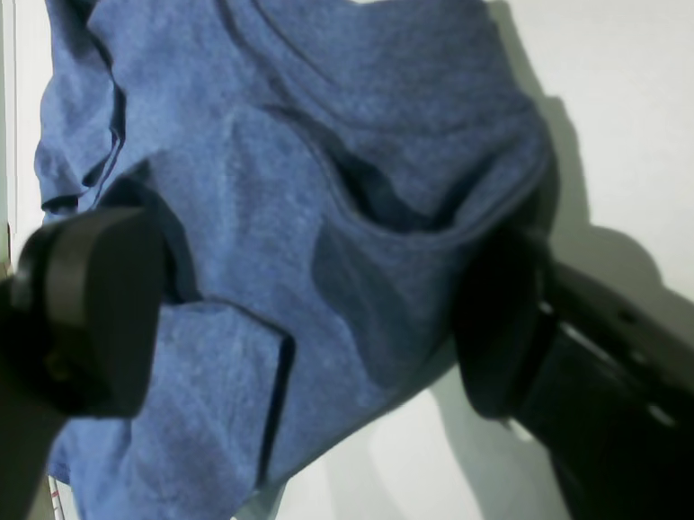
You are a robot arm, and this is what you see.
camera to the spot at pixel 573,164 distance pls
8.9 centimetres

I want to know how far the spot at pixel 665,195 is from the camera.
8.0 centimetres

distance from camera to the spot at pixel 637,131?
8.3 centimetres

For this image, determine the depth of the spot at pixel 557,212.
8.1 centimetres

distance camera the spot at pixel 520,66
8.8 centimetres

i need the depth for the spot at pixel 556,195
8.1 centimetres

